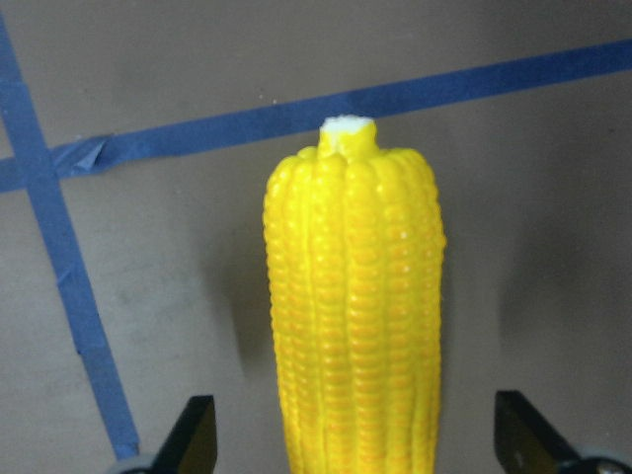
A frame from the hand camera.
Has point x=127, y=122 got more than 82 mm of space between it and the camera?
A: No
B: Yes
B
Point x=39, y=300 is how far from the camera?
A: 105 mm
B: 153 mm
B
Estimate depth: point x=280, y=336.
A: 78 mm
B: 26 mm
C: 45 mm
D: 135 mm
D
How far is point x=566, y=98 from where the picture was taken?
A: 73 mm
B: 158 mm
B
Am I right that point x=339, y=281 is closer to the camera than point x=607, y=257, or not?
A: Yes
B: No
A
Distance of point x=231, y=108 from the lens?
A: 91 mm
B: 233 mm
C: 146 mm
C
